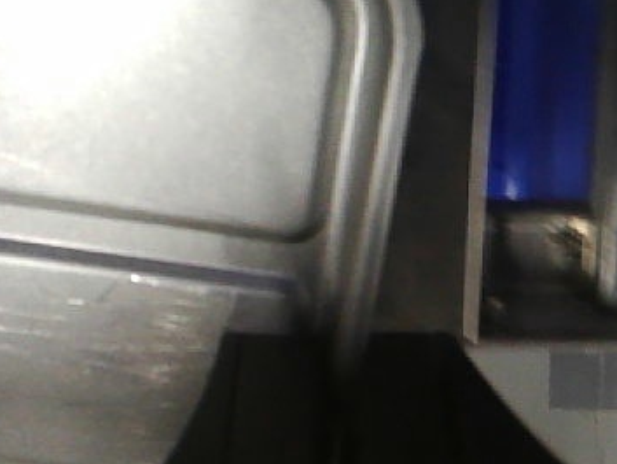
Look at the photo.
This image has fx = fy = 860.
the depth at the tray seen at 84,84? 11.8 cm
Which has more distance from the camera: the surface at 582,324 or the surface at 119,11? the surface at 582,324
If you stretched a string from the surface at 533,289 straight to the tray seen at 84,84, how long would it be? 21.1 cm
Distance of the surface at 137,216 from the lens? 12.0 cm
